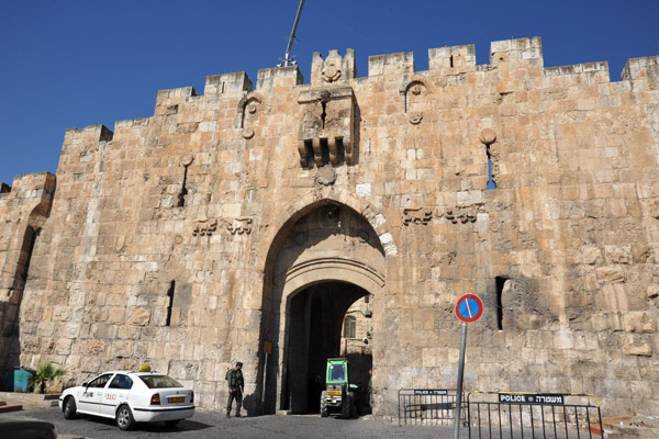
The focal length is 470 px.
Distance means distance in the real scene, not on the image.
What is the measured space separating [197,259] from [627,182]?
1080 cm

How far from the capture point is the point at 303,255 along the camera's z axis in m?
13.0

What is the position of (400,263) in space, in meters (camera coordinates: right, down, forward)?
(1.73, 1.08, 11.54)

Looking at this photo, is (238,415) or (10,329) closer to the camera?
(238,415)

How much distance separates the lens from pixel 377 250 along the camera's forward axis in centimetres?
1244

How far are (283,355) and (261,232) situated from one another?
3273mm

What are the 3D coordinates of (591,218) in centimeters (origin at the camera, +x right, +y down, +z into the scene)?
(591, -1, 1067)

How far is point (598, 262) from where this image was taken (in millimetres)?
10367

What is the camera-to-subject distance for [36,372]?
13023 millimetres

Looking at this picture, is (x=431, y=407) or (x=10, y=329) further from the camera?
(x=10, y=329)

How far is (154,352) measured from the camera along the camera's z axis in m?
12.5

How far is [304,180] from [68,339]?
8.02 m

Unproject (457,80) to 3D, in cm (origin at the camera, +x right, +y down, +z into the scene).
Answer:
(338, -367, 1251)

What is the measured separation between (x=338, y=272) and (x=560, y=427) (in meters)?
6.05

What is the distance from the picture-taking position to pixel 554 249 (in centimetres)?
1066

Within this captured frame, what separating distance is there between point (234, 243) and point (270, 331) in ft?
8.41

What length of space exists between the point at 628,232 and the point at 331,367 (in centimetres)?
810

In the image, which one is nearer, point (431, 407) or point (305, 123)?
point (431, 407)

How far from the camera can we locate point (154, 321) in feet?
42.0

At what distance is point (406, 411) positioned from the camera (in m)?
10.5

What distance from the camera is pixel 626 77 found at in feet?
38.0
